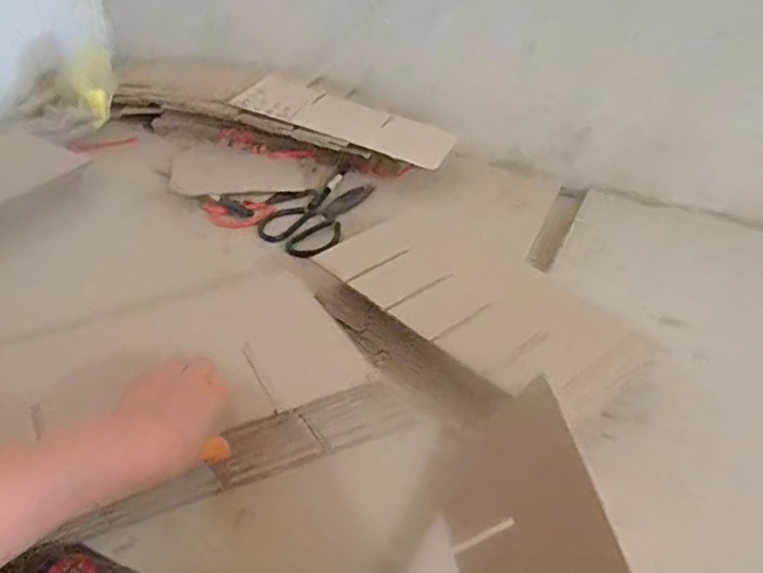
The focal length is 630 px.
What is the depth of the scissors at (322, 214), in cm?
83.2
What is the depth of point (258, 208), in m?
0.83
